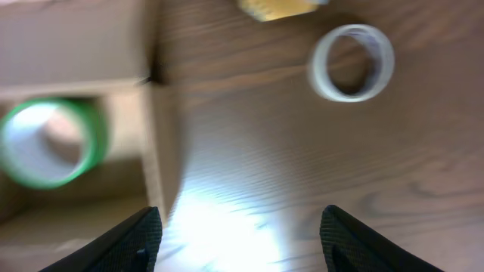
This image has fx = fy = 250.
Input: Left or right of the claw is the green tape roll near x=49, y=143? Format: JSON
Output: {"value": "left"}
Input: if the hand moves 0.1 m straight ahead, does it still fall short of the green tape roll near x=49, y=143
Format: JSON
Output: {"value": true}
